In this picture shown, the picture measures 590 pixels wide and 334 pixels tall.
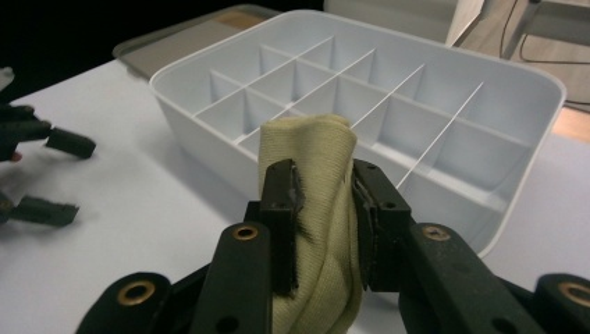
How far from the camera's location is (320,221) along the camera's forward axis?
8.4 centimetres

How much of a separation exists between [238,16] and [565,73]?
2.12 metres

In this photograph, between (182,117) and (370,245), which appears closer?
(370,245)

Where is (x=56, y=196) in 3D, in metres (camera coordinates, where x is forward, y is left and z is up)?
(0.292, 0.232, -0.030)

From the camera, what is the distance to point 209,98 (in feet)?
1.17

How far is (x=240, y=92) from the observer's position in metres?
0.31

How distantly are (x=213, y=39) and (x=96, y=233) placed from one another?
0.40 meters

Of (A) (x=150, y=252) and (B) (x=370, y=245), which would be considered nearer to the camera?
(B) (x=370, y=245)

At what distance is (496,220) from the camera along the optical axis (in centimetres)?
17.9

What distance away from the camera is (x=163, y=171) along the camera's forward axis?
12.22 inches

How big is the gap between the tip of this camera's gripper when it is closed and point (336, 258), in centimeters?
3.4

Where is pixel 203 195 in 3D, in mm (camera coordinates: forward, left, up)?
(286, 86, -27)

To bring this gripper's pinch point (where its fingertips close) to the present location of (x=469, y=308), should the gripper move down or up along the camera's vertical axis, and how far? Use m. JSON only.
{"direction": "down", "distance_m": 0.017}

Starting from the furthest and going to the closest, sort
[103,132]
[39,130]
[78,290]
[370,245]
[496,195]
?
[103,132]
[39,130]
[496,195]
[78,290]
[370,245]

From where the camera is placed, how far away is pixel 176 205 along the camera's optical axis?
28.0 centimetres

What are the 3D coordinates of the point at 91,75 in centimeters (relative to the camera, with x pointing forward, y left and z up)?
(45.7, 30.9, 13.8)

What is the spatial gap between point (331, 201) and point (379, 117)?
228 millimetres

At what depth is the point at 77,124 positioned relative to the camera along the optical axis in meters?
0.37

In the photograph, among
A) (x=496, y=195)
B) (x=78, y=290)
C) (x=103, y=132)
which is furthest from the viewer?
(x=103, y=132)

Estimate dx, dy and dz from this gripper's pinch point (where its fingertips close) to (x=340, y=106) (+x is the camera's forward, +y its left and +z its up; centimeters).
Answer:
(22.8, -4.3, 7.4)

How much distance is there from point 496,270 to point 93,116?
46.0cm

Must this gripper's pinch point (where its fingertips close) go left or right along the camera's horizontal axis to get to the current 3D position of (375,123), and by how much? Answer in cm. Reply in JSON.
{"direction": "right", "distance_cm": 7.0}

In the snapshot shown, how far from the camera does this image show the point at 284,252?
2.92 inches

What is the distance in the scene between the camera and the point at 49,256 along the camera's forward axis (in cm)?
24.8

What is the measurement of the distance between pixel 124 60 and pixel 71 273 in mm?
366

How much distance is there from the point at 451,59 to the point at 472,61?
20mm

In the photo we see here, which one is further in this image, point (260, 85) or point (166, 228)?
point (260, 85)
